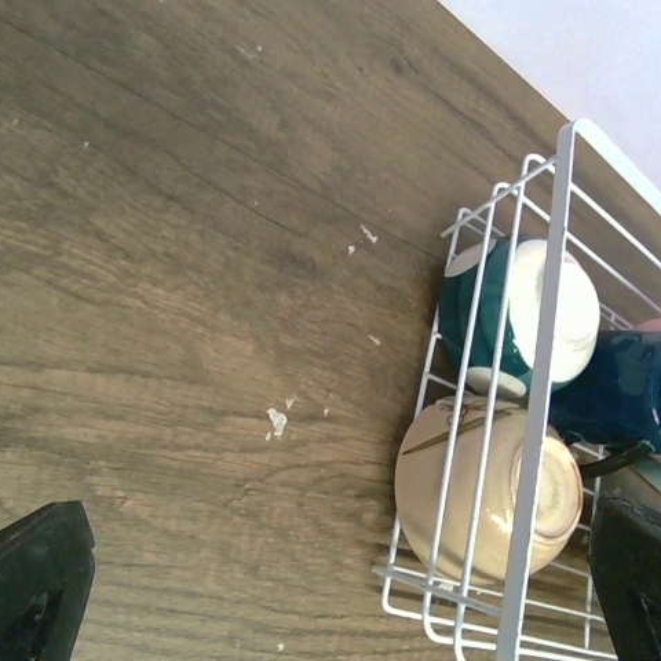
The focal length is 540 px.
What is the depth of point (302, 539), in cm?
29.4
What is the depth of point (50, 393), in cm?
23.6
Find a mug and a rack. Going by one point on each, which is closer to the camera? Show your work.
Mug: pixel (645, 398), depth ~ 33.9 cm
Rack: pixel (550, 620), depth ~ 39.4 cm
Depths: 33.9 < 39.4
Closer: mug
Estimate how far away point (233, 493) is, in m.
0.276
